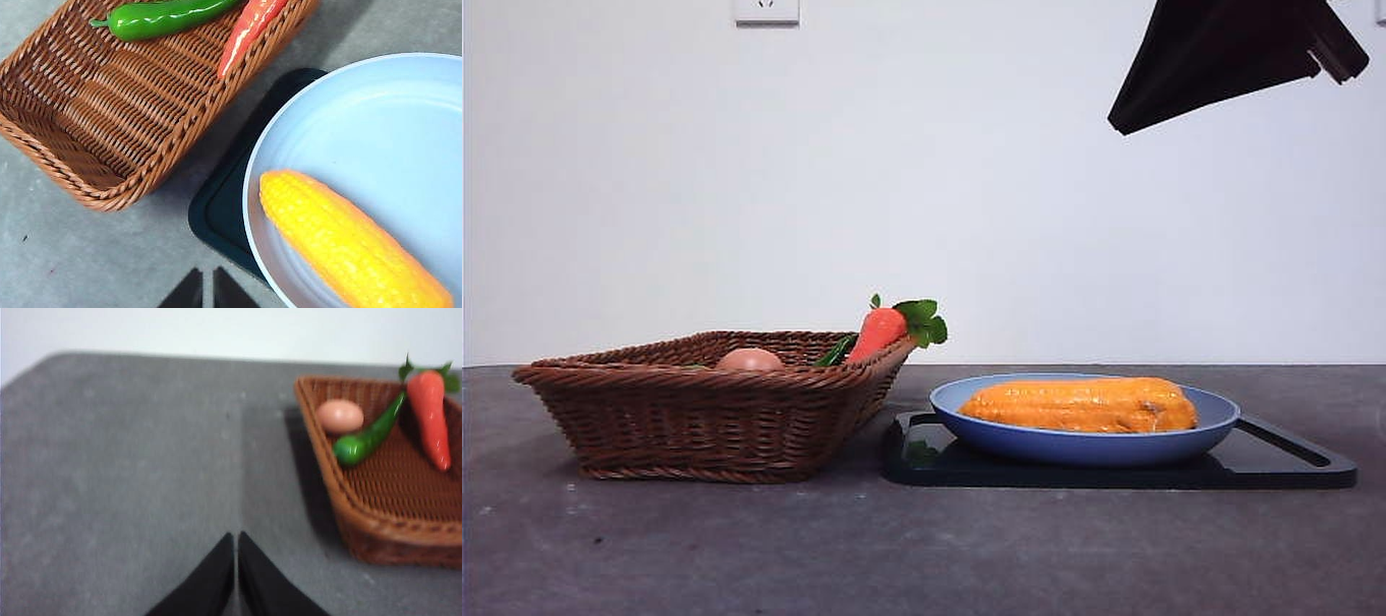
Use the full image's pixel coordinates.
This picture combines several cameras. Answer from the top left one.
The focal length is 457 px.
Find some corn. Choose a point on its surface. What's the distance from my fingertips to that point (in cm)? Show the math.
Where the fingertips would meet: at (208, 281), depth ≈ 12.3 cm
Corn: at (355, 257), depth ≈ 25.0 cm
Forward = object depth − fingertip depth = 25.0 − 12.3 = 12.7 cm
Right of the fingertips ≈ 8.1 cm
Down from the fingertips ≈ 1.7 cm
Distance = √(forward² + right² + down²) = √(12.7² + 8.1² + 1.7²) = 15.2 cm
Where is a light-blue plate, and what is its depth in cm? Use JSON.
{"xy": [402, 132], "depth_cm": 31.3}
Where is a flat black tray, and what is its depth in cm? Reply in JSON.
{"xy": [218, 208], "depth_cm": 33.2}
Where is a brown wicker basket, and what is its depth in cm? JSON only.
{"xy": [86, 91], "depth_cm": 42.1}
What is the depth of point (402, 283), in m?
0.236
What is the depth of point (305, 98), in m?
0.322
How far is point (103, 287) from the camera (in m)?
0.333
